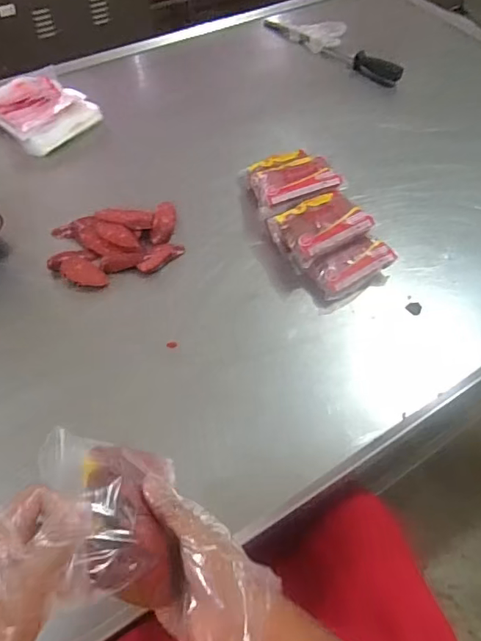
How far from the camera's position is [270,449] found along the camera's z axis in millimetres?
685

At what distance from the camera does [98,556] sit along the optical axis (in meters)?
0.416

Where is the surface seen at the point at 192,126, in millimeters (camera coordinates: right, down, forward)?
(-131, -533, 1371)

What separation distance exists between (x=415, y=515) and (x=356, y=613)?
1.005m

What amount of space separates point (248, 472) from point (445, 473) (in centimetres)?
99.3

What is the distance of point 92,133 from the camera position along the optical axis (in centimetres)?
105.0

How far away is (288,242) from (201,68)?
82.3cm

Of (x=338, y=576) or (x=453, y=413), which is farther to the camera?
(x=453, y=413)

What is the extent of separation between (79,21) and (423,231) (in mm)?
1545

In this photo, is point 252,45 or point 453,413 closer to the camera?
point 252,45

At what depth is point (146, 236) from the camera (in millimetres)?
856

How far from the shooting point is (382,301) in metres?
0.804

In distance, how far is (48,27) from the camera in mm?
1725

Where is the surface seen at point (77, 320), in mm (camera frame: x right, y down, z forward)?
(-255, 0, 789)

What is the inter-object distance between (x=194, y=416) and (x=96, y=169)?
616 millimetres

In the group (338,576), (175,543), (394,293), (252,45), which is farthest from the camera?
(252,45)

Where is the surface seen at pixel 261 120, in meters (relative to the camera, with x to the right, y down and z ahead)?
(0.054, -0.526, 1.313)

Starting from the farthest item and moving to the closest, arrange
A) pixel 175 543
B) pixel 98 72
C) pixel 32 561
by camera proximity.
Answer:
1. pixel 98 72
2. pixel 175 543
3. pixel 32 561

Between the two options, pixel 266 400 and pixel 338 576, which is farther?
pixel 266 400

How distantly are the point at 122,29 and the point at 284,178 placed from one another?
1372 mm

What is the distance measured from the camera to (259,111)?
4.433 ft

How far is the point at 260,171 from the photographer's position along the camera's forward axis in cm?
90.0

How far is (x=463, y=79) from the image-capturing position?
1186 millimetres
